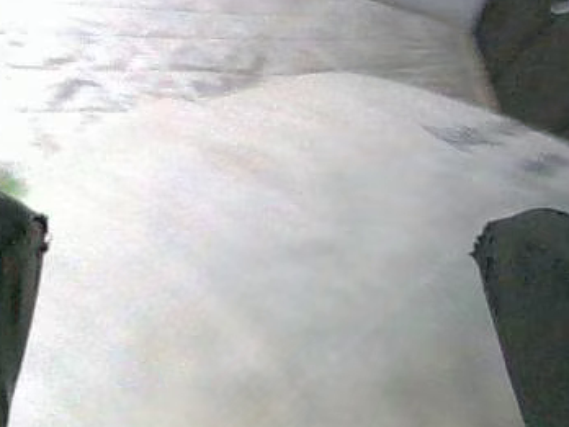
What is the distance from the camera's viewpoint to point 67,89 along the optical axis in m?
0.673

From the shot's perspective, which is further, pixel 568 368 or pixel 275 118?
pixel 275 118

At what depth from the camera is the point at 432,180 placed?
36.4cm

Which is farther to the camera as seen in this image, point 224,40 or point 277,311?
point 224,40

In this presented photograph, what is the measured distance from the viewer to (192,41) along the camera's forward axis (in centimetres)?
86.7

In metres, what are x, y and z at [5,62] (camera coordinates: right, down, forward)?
(-0.294, -0.160, 0.678)

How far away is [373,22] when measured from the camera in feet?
3.770

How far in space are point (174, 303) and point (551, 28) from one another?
75.6 centimetres

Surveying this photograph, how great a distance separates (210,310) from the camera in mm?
242

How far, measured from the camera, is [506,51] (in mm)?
992

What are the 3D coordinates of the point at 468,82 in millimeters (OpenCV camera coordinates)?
(271, -195, 1018)

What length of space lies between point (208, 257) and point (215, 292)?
0.019 meters

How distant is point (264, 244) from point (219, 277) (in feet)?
0.096

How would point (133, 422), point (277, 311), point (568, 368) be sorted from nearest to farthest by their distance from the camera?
point (568, 368) → point (133, 422) → point (277, 311)

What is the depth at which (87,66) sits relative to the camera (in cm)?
72.6

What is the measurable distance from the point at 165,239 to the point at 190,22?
0.721 metres

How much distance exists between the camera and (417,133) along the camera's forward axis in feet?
1.342

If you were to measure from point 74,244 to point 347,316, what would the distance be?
0.360 feet

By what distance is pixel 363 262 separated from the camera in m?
0.289

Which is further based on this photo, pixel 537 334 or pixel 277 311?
pixel 277 311

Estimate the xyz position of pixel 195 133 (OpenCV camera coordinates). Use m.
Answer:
(-0.047, -0.043, 0.354)

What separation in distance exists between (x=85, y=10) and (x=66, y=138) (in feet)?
1.062

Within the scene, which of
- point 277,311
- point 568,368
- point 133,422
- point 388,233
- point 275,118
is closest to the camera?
point 568,368
